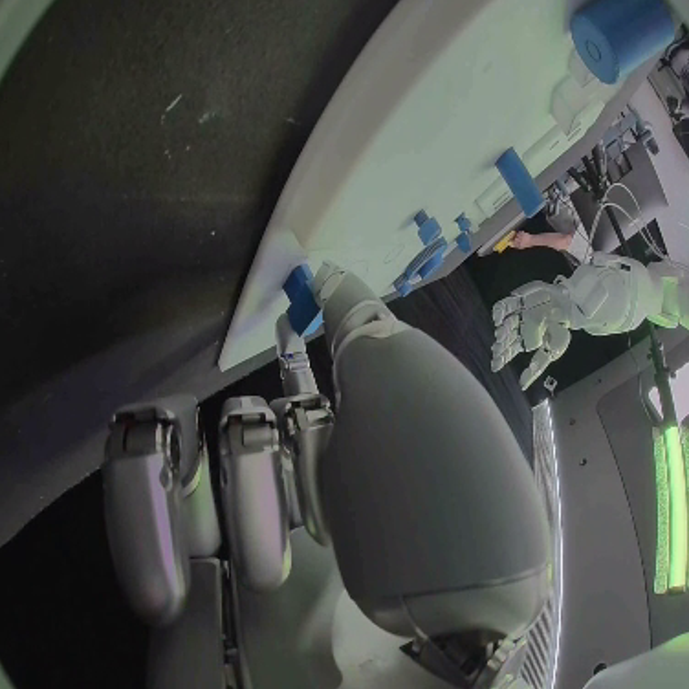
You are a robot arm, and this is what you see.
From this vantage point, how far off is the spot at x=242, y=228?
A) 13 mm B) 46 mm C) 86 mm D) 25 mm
C) 86 mm
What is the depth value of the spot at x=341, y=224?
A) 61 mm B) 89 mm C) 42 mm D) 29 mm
B) 89 mm
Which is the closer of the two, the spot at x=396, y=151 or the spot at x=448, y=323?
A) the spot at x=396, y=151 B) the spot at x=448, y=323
A) the spot at x=396, y=151
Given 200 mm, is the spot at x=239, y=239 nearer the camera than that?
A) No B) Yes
B) Yes
